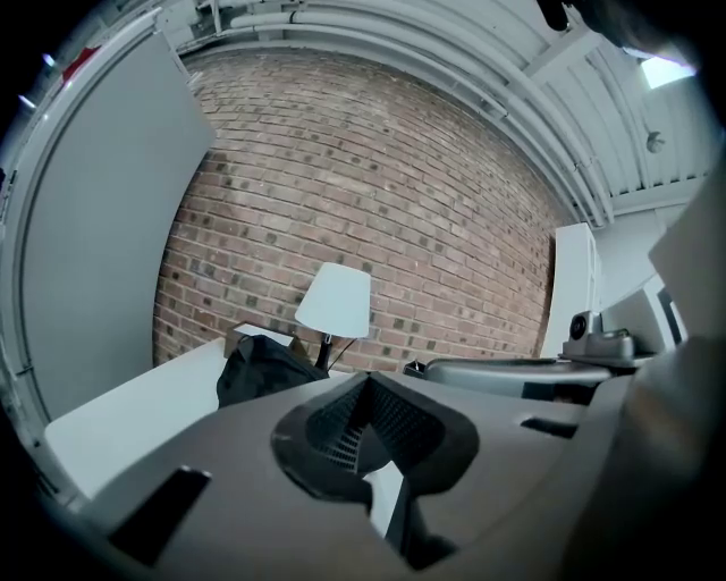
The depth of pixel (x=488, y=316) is 76 cm.
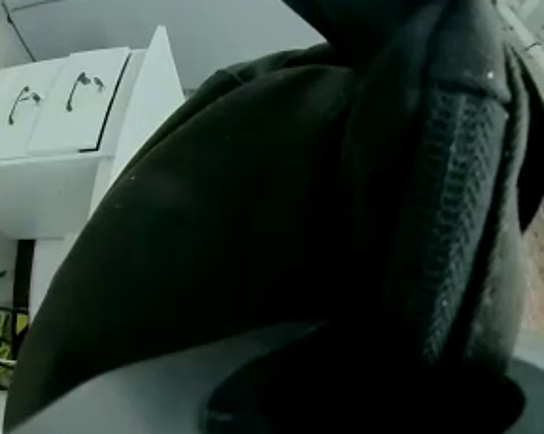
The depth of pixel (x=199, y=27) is 93 cm.
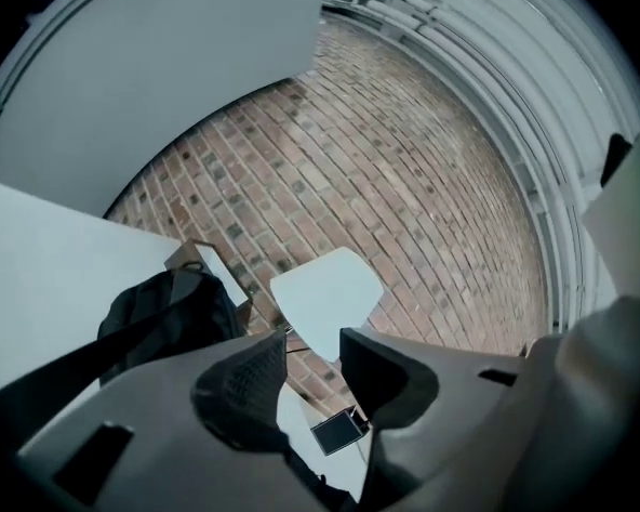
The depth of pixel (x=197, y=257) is 31 cm.
